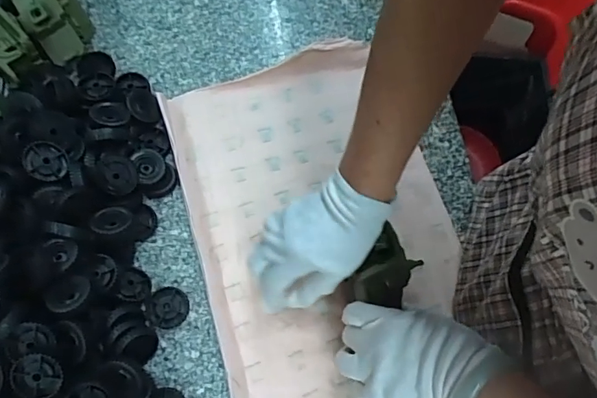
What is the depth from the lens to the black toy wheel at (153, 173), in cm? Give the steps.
Opposite edges: (147, 148), (162, 196)
Real size parallel to the image plane ≈ 5.9 cm
Size in the image = sqrt((162 - 147)^2 + (196 - 148)^2) = 50 px
Focal length ≈ 470 px
Distance = focal length * real size / size in the image = 470 * 5.9 / 50 = 55.5 cm
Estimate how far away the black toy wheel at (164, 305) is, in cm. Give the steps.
Opposite edges: (144, 308), (189, 308)
Real size parallel to the image plane ≈ 4.8 cm
Size in the image = 189 - 144 = 45 px
Distance = focal length * real size / size in the image = 470 * 4.8 / 45 = 50.1 cm
